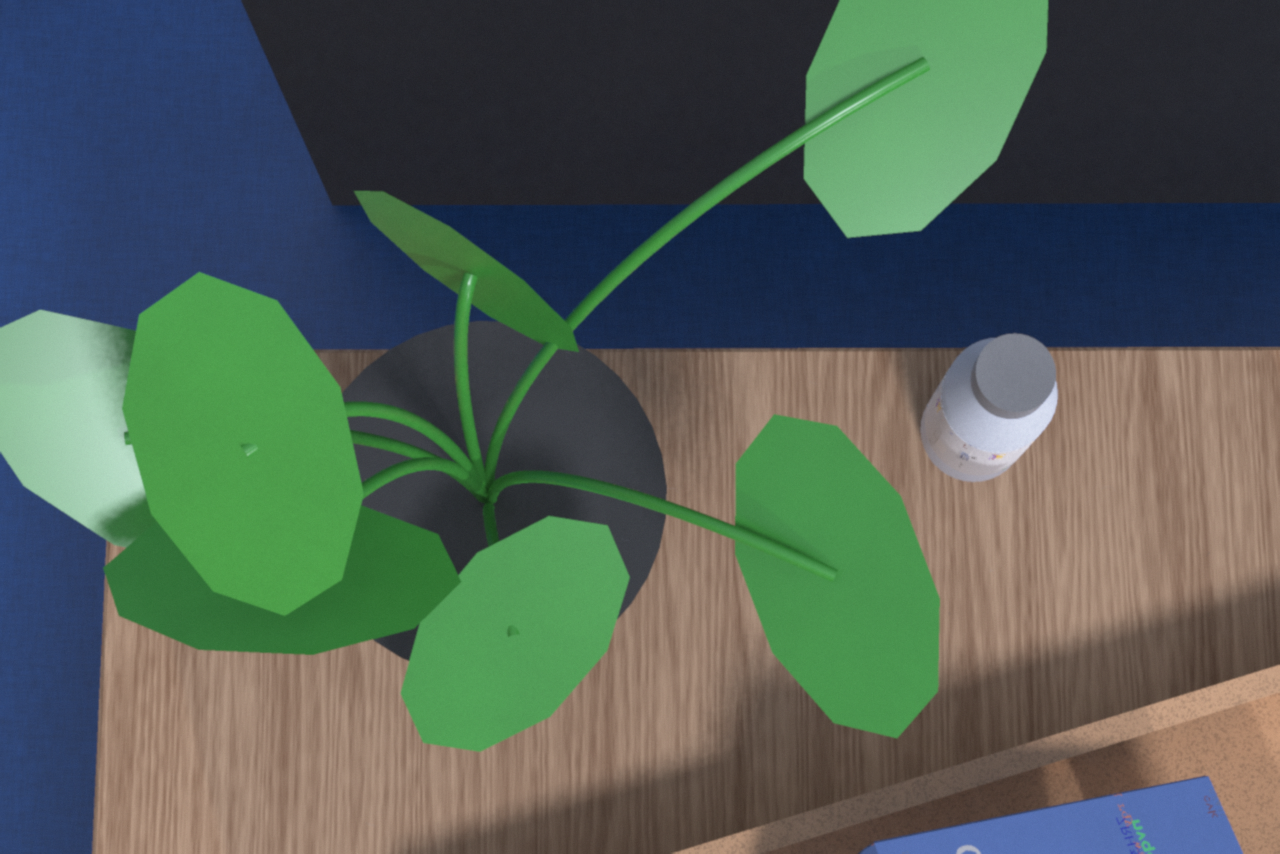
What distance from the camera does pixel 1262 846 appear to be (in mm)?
887

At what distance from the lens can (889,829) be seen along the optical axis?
888 mm

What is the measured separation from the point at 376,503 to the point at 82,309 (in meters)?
0.935

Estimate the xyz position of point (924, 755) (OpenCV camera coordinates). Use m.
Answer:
(0.116, 0.134, 0.897)

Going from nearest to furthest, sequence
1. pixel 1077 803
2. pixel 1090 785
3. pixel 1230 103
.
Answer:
pixel 1077 803
pixel 1090 785
pixel 1230 103

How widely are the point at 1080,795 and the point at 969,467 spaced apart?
14.0 centimetres

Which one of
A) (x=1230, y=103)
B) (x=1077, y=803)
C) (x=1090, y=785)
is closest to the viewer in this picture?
(x=1077, y=803)

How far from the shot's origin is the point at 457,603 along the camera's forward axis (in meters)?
0.726

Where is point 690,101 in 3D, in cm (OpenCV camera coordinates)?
(3.4, -21.7, 146.2)

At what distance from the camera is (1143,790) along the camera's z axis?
78.0 cm

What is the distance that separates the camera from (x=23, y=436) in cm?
62.5

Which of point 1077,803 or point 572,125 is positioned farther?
point 572,125

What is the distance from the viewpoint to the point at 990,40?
0.575 metres

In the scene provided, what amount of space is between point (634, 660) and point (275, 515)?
36.9 cm

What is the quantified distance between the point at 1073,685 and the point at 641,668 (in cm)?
17.8

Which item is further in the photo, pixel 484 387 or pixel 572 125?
pixel 572 125

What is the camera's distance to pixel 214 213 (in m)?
1.682

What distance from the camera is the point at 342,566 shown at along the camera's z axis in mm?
561

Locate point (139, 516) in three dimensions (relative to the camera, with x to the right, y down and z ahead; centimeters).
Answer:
(-14.5, 2.6, 63.6)

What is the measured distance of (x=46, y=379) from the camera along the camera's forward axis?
62.4 centimetres

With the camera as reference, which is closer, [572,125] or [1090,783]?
[1090,783]

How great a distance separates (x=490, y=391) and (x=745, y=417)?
15.5 centimetres
